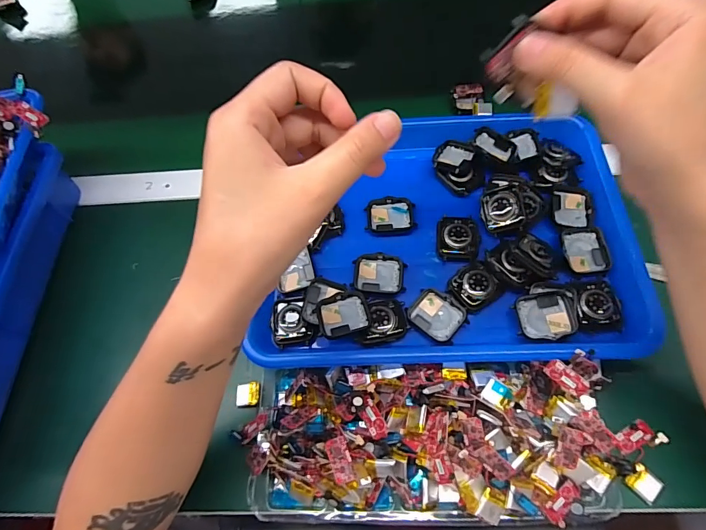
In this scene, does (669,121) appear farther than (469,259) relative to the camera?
No

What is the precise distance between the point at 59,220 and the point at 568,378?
481mm

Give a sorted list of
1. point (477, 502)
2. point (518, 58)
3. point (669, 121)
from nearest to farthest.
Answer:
point (669, 121) → point (518, 58) → point (477, 502)

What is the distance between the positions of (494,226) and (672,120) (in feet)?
0.599

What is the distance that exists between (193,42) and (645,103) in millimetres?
1762

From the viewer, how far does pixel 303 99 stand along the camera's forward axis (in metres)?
0.194

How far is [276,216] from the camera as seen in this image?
166 millimetres

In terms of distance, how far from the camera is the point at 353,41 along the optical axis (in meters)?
1.001

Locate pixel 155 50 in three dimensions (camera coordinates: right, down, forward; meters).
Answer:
(-0.721, -0.787, 1.502)

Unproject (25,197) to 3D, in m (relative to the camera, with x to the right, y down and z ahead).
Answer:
(-0.296, -0.061, 0.371)

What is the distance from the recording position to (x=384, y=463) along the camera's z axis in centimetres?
28.7

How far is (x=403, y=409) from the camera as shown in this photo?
309 millimetres

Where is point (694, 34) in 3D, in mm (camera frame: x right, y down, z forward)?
(153, -103, 184)

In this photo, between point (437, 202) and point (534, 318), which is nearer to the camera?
point (534, 318)

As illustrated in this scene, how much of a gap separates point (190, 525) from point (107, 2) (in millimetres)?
1495

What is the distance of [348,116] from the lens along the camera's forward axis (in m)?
0.193

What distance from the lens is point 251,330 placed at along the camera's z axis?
333 millimetres

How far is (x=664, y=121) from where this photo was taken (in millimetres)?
188

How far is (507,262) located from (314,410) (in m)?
0.200

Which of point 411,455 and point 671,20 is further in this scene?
point 411,455

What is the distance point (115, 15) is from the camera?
133.4 cm

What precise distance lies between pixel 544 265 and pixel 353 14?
2.856ft

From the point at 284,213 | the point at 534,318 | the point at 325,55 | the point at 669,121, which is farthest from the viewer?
the point at 325,55
